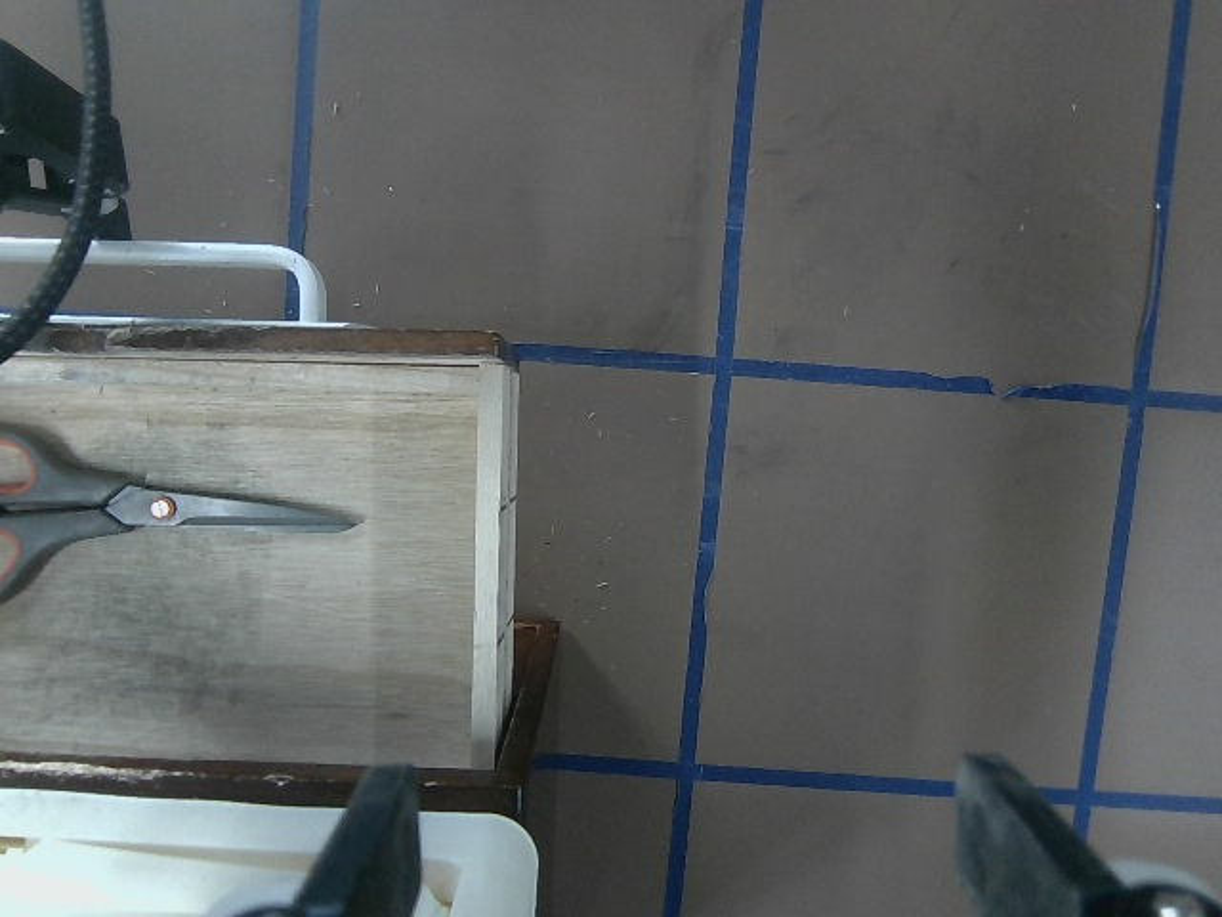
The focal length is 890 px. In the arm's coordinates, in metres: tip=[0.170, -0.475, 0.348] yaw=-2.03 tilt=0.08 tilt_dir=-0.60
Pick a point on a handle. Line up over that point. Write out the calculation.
Handle: at (31, 535)
Where the gripper would land: (635, 547)
Offset right in the picture ≈ -0.234 m
Offset up in the picture ≈ 0.031 m
Picture right, in the arm's axes = (cos(yaw), sin(yaw)) = (cos(-2.03), sin(-2.03)) = (-0.443, -0.896)
Picture up, in the arm's axes = (-sin(yaw), cos(yaw)) = (0.896, -0.443)
Move = offset right × picture right + offset up × picture up = -0.234 × (-0.443, -0.896) + 0.031 × (0.896, -0.443) = (0.131, 0.196) m
New position = tip + move = (0.170, -0.475) + (0.131, 0.196) = (0.301, -0.279) m
Distance to move = √(0.131² + 0.196²) = 0.236 m
Lined up before the move (within 0.02 m)? 0.236 ≥ 0.02, so no
